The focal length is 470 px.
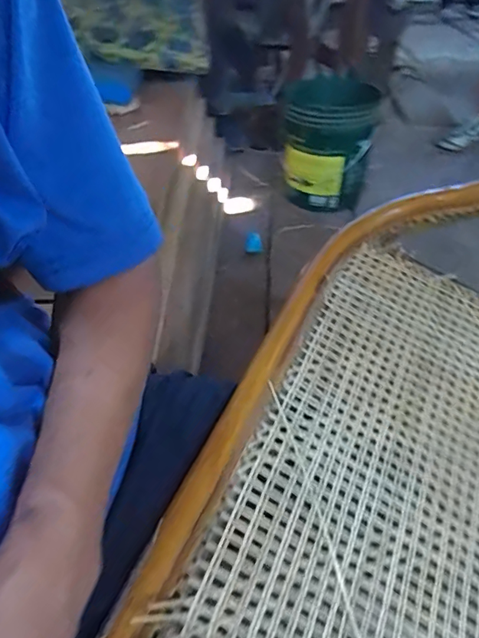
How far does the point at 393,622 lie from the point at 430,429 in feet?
0.612

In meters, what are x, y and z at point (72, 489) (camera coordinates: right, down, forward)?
(-0.082, 0.084, 0.230)

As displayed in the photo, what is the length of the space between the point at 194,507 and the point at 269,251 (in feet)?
3.413

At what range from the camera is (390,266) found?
60.7 centimetres

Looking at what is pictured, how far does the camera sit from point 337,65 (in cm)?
191.6

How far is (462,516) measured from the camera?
0.431 m

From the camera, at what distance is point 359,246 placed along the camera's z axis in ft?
2.023

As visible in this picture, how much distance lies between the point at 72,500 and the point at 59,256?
0.136 meters

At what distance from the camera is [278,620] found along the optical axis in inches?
13.41

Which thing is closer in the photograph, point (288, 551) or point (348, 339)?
point (288, 551)

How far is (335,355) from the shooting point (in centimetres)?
50.7

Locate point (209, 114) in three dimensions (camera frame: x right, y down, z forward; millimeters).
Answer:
(-107, -723, 1648)

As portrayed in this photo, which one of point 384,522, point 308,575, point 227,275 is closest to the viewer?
point 308,575

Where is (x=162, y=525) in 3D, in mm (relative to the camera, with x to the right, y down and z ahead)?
(-61, 162, 368)

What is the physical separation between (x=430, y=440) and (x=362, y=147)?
1.132 meters

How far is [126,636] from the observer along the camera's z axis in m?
0.314

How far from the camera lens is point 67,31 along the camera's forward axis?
22.8 cm

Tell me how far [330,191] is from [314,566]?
120.3 cm

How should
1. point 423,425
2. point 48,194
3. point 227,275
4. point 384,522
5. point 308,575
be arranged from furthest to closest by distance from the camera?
point 227,275
point 423,425
point 384,522
point 308,575
point 48,194

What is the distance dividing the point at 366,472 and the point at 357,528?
0.053 m

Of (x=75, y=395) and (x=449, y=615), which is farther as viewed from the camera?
(x=449, y=615)

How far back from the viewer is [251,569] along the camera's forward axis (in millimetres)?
357

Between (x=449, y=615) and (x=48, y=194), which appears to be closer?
(x=48, y=194)
